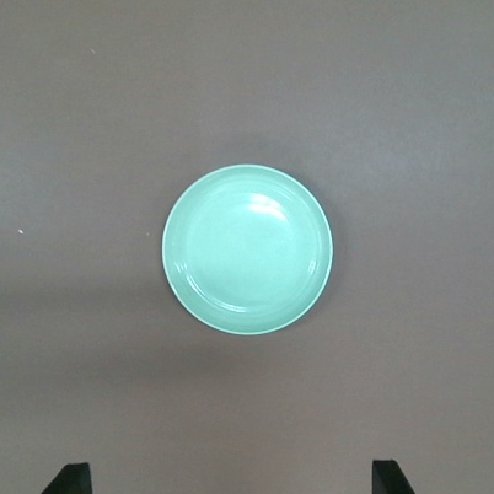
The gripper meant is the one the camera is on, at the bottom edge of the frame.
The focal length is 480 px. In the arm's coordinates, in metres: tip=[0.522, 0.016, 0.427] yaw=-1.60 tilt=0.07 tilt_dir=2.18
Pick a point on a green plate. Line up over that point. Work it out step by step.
Green plate: at (248, 236)
Going straight down, the gripper lands at: (271, 290)
Offset right in the picture: about -0.026 m
Offset up in the picture: about 0.066 m
Picture right, in the arm's axes = (cos(yaw), sin(yaw)) = (cos(-1.60), sin(-1.60)) = (-0.029, -1.000)
Picture up, in the arm's axes = (-sin(yaw), cos(yaw)) = (1.000, -0.029)
Move = offset right * picture right + offset up * picture up = -0.026 * (-0.029, -1.000) + 0.066 * (1.000, -0.029) = (0.067, 0.024) m
Target = tip + move = (0.522, 0.016) + (0.067, 0.024) = (0.589, 0.040) m
Length of the move = sqrt(0.067^2 + 0.024^2) = 0.071 m
Lined up before moving (within 0.02 m)? 0.071 >= 0.02, so no
